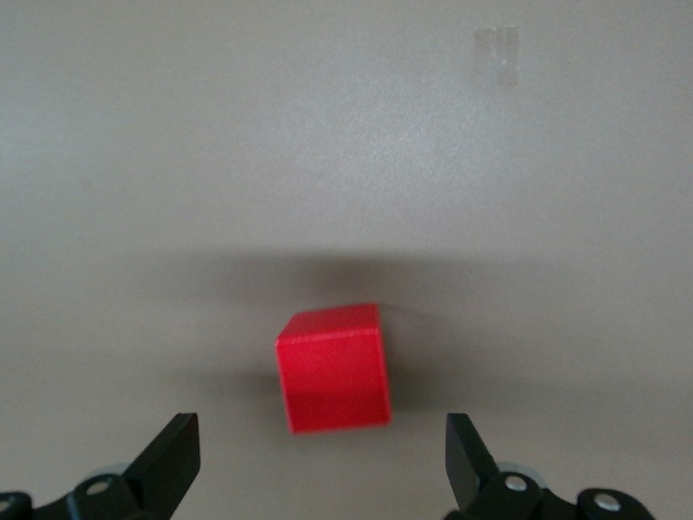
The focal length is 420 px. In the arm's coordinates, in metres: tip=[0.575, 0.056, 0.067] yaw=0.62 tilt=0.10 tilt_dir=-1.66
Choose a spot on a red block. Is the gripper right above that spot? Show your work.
Red block: pixel (334, 368)
Where the gripper would land: (330, 393)
Error right in the picture ~ 0.002 m
Error up in the picture ~ 0.011 m
Picture right, in the arm's axes = (cos(yaw), sin(yaw)) = (cos(0.62), sin(0.62)) = (0.814, 0.581)
Picture up, in the arm's axes = (-sin(yaw), cos(yaw)) = (-0.581, 0.814)
Move = error right * picture right + error up * picture up = 0.002 * (0.814, 0.581) + 0.011 * (-0.581, 0.814) = (-0.005, 0.010) m
Goal = tip + move = (0.575, 0.056) + (-0.005, 0.010) = (0.570, 0.066) m
Length of the move = sqrt((-0.005)**2 + 0.010**2) = 0.011 m
Lined up (within 0.02 m)? 0.011 < 0.02, so yes
